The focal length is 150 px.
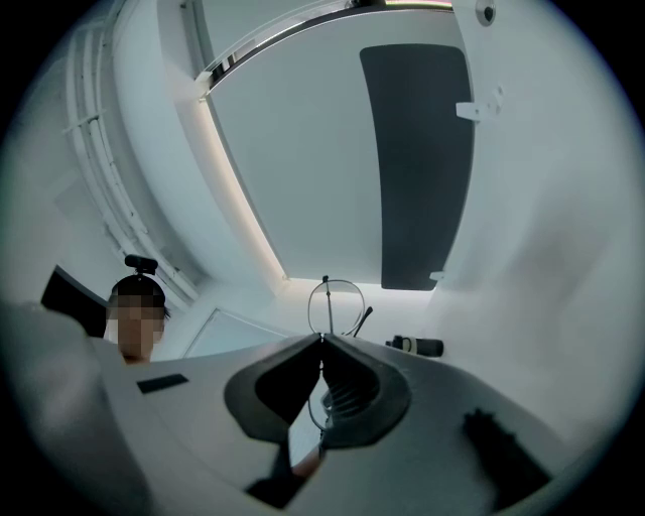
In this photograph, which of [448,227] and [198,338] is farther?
[198,338]

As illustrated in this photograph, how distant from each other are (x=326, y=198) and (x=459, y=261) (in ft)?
1.915

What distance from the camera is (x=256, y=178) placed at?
27.64 inches

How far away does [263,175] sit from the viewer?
0.680 m

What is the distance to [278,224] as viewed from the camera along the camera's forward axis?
0.871 m

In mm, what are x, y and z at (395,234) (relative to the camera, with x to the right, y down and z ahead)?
(239, -79, 485)

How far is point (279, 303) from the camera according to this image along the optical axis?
3.710 ft

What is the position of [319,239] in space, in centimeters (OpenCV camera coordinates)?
(-2.6, -10.3, 85.2)

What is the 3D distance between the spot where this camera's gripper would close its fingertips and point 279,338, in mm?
1011

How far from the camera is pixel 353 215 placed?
0.688m

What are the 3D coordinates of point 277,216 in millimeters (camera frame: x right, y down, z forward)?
(-267, -237, 833)

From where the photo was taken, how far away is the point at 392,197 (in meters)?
0.404

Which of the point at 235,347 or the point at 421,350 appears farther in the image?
the point at 235,347

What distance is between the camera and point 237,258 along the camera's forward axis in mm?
1012

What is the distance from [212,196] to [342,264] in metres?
0.841

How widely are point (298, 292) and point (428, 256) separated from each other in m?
0.929

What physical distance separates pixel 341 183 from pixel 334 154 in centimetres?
12.3

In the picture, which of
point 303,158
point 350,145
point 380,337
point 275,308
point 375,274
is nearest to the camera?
point 350,145

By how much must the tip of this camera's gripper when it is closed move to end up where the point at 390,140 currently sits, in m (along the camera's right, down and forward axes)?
(0.168, -0.340, 0.196)

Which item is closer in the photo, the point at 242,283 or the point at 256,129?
the point at 256,129

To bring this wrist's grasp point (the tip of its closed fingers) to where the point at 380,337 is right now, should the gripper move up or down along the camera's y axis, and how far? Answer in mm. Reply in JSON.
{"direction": "down", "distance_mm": 379}

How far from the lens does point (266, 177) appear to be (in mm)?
684

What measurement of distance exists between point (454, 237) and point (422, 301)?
53.2 centimetres

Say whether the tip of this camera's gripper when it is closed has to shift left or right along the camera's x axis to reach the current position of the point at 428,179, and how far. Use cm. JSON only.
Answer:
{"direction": "right", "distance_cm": 28.5}

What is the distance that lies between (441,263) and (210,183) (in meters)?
1.145

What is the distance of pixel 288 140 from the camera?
0.536m

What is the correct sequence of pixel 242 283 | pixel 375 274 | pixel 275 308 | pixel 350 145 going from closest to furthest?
pixel 350 145, pixel 375 274, pixel 275 308, pixel 242 283
